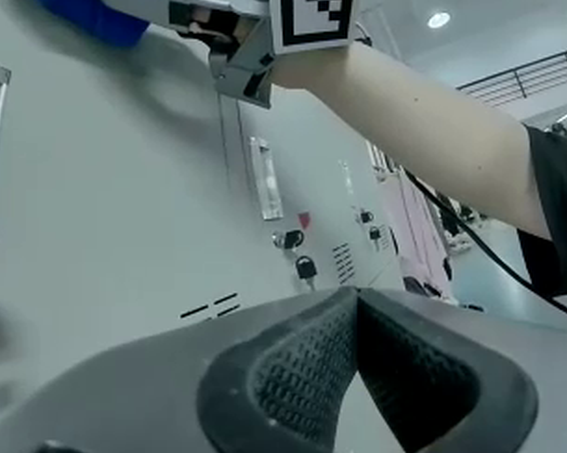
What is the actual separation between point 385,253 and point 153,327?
63.3 cm

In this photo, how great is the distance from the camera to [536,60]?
3651 millimetres

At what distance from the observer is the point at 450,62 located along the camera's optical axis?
15.439 feet

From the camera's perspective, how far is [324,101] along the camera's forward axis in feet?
0.768

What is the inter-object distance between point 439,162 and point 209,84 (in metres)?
0.261

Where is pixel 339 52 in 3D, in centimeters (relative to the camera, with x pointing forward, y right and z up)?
(19.6, 4.1, 14.0)

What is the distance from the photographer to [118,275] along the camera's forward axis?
194 mm

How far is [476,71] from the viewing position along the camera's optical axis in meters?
4.488

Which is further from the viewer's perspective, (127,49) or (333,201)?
(333,201)

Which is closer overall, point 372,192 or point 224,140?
point 224,140

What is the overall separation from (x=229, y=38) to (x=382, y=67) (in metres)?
0.128

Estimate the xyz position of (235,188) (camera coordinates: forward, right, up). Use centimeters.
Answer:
(30.8, -5.3, 4.0)

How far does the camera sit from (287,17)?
154 millimetres

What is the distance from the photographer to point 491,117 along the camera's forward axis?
19.0 centimetres

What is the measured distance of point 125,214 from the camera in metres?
0.205

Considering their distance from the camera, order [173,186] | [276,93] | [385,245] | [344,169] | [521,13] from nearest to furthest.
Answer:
[173,186], [276,93], [344,169], [385,245], [521,13]

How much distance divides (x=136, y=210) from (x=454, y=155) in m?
0.262

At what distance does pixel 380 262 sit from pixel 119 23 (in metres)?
0.657

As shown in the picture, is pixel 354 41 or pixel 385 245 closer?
pixel 354 41

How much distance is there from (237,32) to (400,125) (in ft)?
0.501

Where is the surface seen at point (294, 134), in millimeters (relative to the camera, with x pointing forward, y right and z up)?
(441, 15, 148)

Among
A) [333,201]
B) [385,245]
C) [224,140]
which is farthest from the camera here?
[385,245]

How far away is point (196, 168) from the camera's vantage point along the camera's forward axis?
26.7 centimetres
